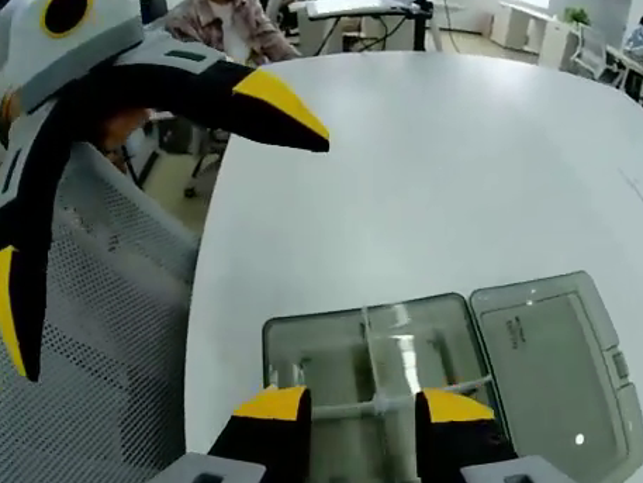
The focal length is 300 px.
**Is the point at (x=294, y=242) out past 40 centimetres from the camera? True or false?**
false

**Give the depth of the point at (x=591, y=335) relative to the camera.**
I'd say 13 centimetres.

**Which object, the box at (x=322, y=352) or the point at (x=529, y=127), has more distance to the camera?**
I'd go with the point at (x=529, y=127).

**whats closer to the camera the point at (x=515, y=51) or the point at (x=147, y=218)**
It looks like the point at (x=147, y=218) is nearer.

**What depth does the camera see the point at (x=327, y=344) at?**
19 centimetres or so.

